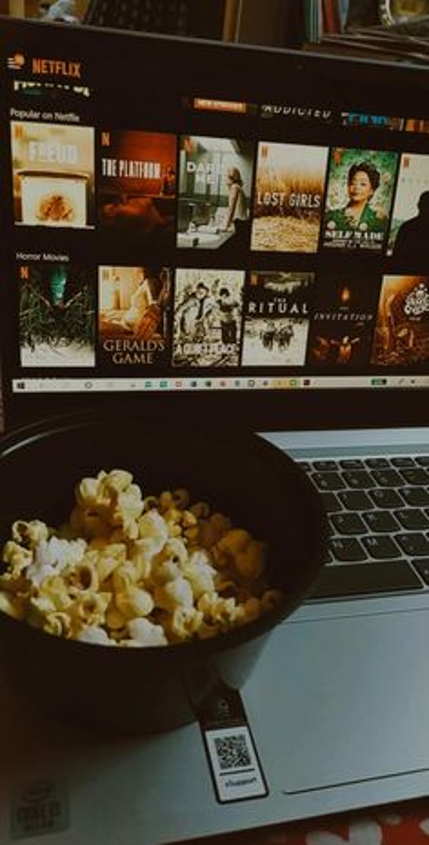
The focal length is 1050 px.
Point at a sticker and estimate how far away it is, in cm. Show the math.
Location: (231, 747)
Edges: (217, 685), (242, 800)
Apparent size = √((242 − 217)² + (800 − 685)²) = 118 px
Physical size ≈ 4.7 cm
Depth = focal length × physical size / apparent size = 1050 × 4.7 / 118 = 41.8 cm
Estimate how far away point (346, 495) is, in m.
0.563
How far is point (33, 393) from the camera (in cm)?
57.0
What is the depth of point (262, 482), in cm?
48.3
